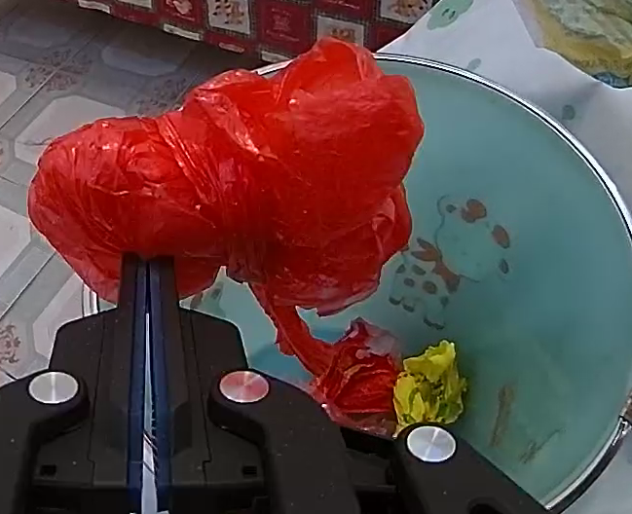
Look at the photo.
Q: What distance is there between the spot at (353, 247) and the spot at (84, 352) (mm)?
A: 55 mm or so.
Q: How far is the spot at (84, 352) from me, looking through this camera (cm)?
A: Approximately 8.9 cm.
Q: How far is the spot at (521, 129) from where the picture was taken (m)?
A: Around 0.272 m.
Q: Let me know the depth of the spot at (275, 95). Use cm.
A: Around 9.9 cm.
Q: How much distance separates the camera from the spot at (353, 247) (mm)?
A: Its depth is about 119 mm.
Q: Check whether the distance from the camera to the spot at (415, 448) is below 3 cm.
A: No.
